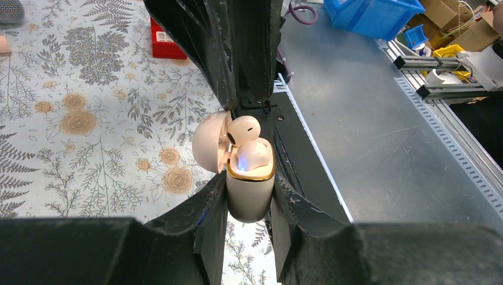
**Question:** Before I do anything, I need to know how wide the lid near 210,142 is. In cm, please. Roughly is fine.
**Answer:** approx. 2 centimeters

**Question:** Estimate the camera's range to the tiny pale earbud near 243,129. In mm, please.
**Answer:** approx. 128 millimeters

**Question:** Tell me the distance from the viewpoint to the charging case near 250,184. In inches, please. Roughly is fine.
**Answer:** approx. 4 inches

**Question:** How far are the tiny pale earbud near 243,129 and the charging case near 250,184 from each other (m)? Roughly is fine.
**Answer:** approx. 0.03 meters

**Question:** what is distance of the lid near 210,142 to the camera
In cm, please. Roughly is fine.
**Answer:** approx. 11 centimeters

